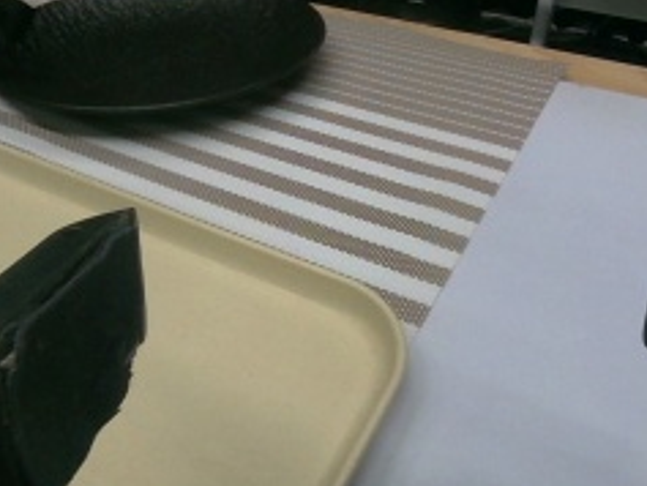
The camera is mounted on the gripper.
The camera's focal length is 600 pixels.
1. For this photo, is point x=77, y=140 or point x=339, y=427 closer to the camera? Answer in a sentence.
Point x=339, y=427 is nearer the lens.
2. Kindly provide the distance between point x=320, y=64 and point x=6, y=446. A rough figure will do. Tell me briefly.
approx 35 centimetres
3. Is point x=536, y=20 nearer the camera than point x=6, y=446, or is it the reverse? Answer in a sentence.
That's point x=6, y=446.
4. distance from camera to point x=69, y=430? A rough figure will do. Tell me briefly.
Maybe 7 centimetres.
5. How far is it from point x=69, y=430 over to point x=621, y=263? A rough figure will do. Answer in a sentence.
They're about 23 centimetres apart.
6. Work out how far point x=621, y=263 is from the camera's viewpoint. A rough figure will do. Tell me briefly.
Depth: 24 centimetres.
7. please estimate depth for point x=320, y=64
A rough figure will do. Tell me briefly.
Depth: 38 centimetres.
